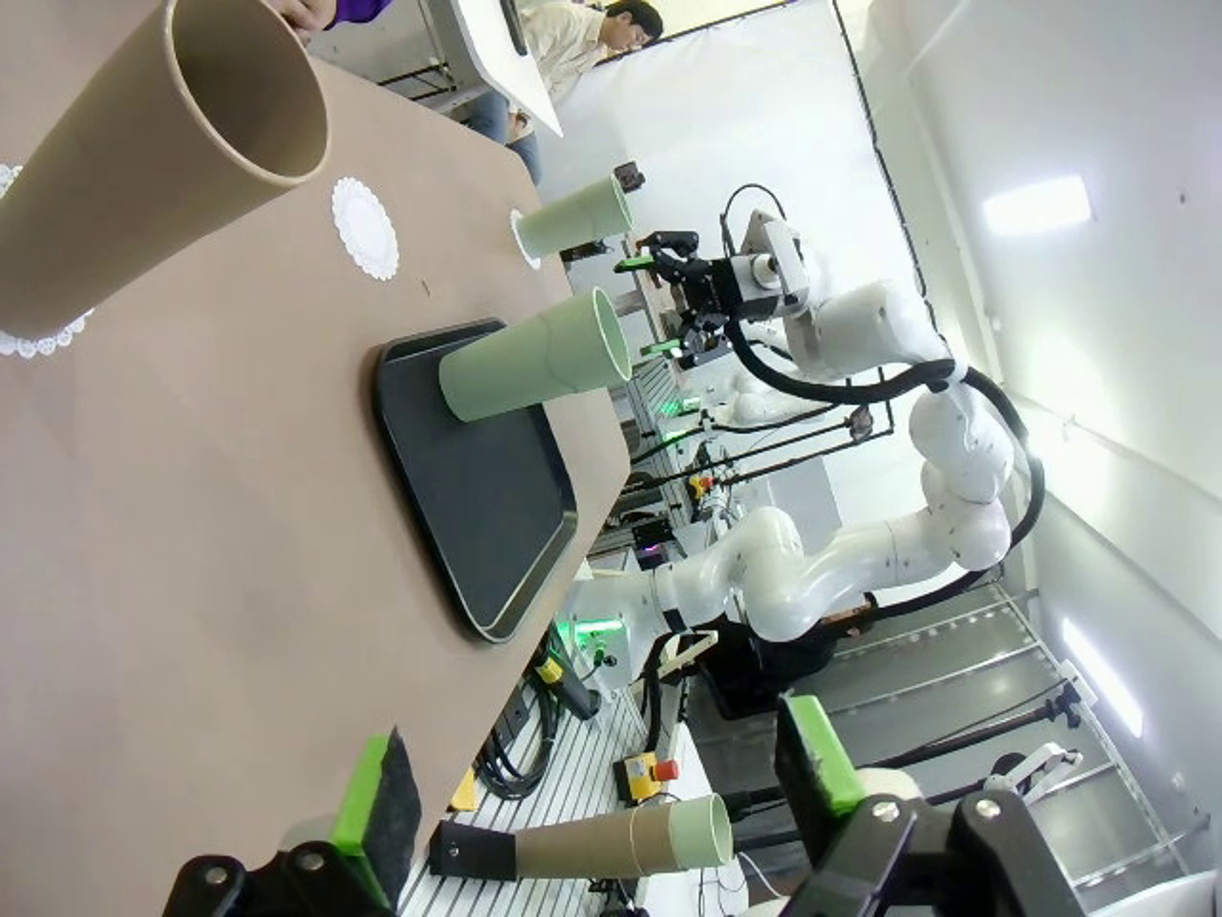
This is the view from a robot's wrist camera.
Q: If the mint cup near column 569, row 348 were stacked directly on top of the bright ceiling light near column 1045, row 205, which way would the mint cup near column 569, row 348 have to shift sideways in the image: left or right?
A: Right.
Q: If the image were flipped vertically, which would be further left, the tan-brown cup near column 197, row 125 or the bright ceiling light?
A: The tan-brown cup.
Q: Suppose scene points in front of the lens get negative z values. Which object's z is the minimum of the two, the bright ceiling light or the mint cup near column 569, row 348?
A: The bright ceiling light.
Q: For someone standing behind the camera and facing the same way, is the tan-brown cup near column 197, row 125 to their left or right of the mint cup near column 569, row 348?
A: Left.
